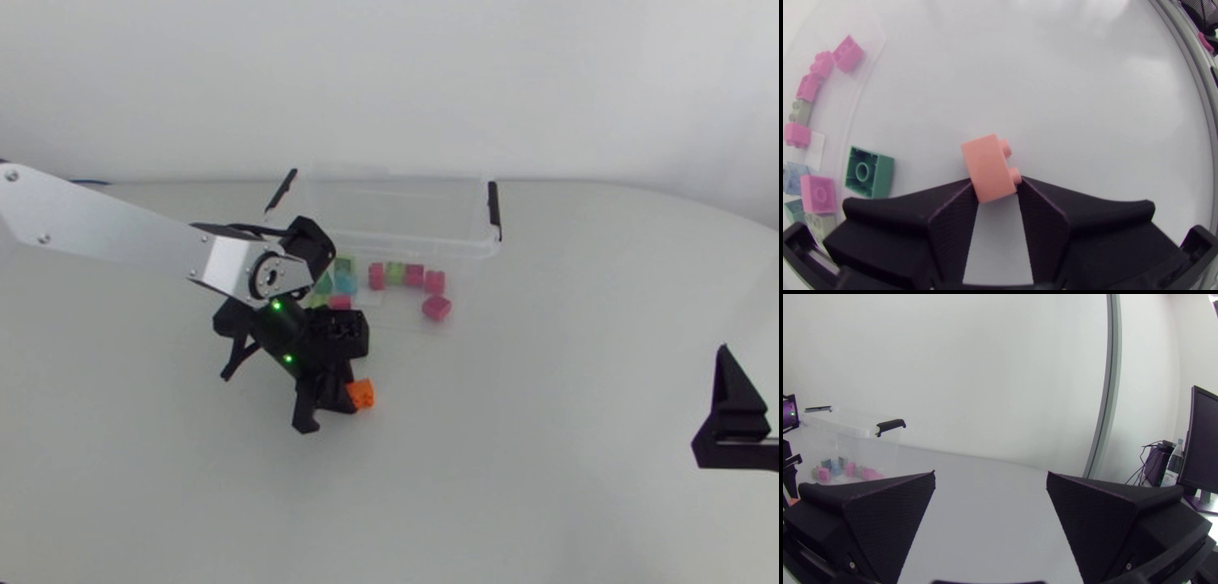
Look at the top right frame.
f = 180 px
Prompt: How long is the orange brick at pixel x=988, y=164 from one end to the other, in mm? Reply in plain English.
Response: The longest side of the orange brick at pixel x=988, y=164 is approximately 32 millimeters.

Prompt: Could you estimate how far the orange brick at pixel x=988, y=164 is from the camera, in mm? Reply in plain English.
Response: The distance from the camera to the orange brick at pixel x=988, y=164 is 88 millimeters.

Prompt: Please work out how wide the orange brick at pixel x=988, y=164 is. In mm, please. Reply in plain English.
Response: The real-world width of the orange brick at pixel x=988, y=164 is close to 20 millimeters.

